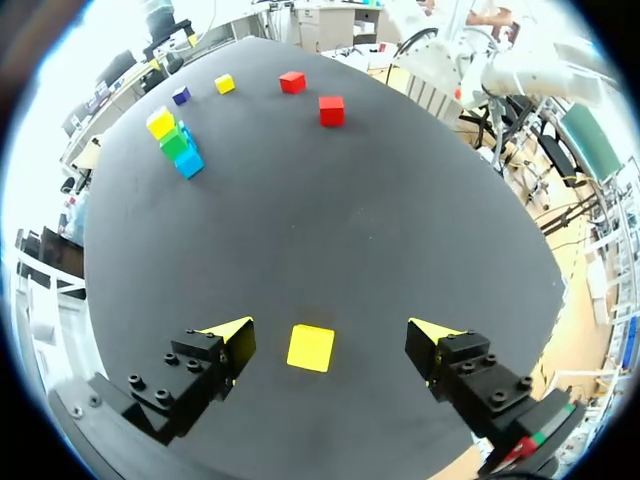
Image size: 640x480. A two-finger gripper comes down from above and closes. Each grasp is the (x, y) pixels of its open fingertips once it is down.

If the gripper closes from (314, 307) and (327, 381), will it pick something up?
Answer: Yes

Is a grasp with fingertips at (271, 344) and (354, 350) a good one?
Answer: Yes

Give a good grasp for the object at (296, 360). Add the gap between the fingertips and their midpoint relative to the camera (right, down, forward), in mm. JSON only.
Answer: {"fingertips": [[282, 339], [344, 351]], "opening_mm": 52, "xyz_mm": [-14, 83, 158]}

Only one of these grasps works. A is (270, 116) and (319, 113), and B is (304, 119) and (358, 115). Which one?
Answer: B

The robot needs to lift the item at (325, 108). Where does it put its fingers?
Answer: [[312, 115], [350, 115]]

